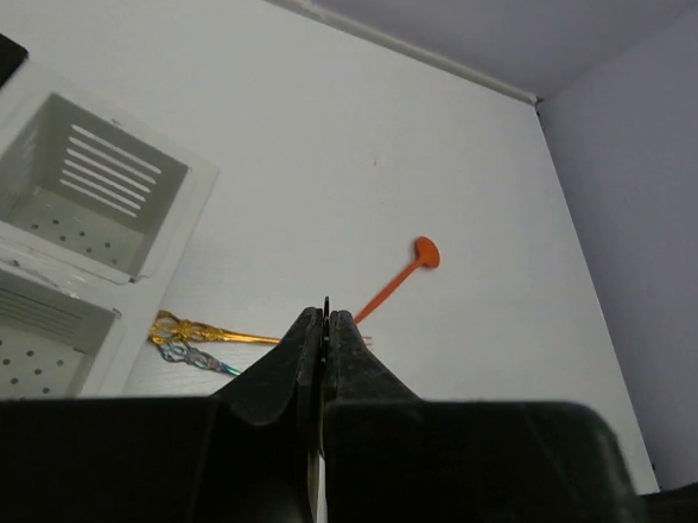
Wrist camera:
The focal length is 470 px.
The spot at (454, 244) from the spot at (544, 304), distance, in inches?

7.6 inches

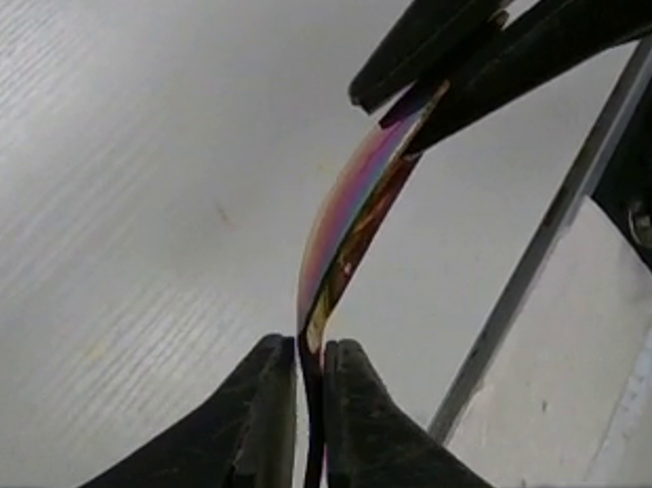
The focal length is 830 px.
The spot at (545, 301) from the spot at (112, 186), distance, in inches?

9.3 inches

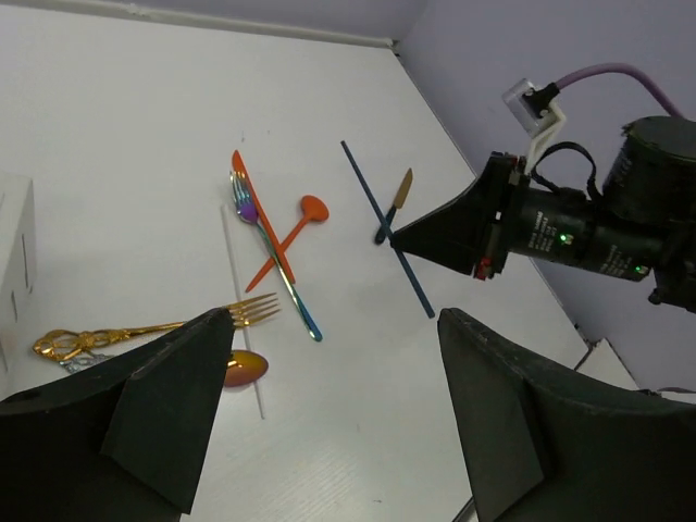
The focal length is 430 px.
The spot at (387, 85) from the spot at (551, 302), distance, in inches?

19.7 inches

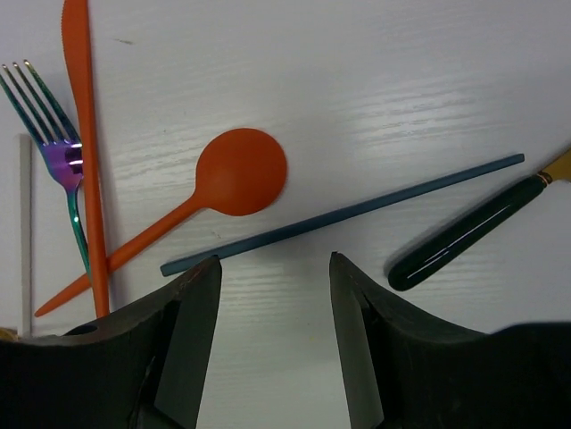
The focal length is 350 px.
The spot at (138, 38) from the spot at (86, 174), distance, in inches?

2.9 inches

